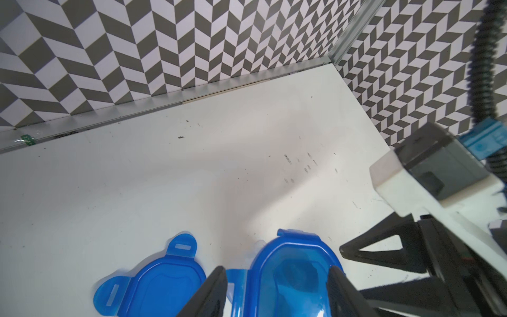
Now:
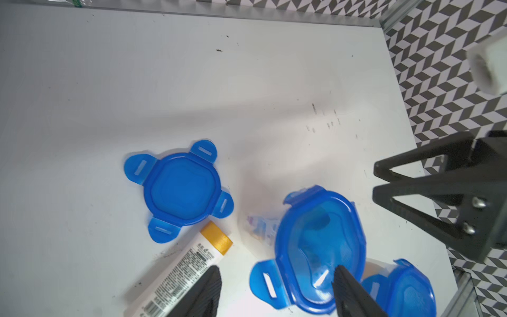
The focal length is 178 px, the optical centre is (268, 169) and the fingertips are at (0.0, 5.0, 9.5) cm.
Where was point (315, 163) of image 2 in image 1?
[303, 214]
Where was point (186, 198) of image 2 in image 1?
[170, 310]
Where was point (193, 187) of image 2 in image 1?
[176, 293]
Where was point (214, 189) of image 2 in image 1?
[199, 286]
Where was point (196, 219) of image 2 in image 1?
out of view
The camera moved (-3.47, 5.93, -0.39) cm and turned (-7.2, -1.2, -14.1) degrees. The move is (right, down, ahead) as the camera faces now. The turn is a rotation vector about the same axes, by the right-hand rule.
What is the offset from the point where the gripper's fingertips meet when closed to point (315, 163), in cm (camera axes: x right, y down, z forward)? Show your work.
Match in image 1: (303, 214)
Lens distortion: small, but non-square pixels can throw off triangulation
Depth by eye ~ 33.3 cm
Right of the camera = (x - centre x) * depth / focal length = (315 - 268) * 33.3 / 178 = 8.8 cm
Down from the camera = (y - centre y) * depth / focal length = (163 - 169) * 33.3 / 178 = -1.1 cm
Offset = (right, down, depth) - fingertips = (8.8, -1.1, 33.3) - (0.0, 5.0, 9.5) = (8.8, -6.1, 23.8) cm
Between the fingers? no
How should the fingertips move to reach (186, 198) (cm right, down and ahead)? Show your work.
Match in image 1: (170, 310)
Lens distortion: small, but non-square pixels can throw off triangulation
Depth by eye ~ 22.8 cm
Right of the camera ~ -10.7 cm
Down from the camera ~ 3.5 cm
Offset = (right, down, depth) - fingertips = (-10.7, 3.5, 22.8) - (0.0, 5.0, 9.5) = (-10.7, -1.5, 13.3) cm
Between the fingers? no
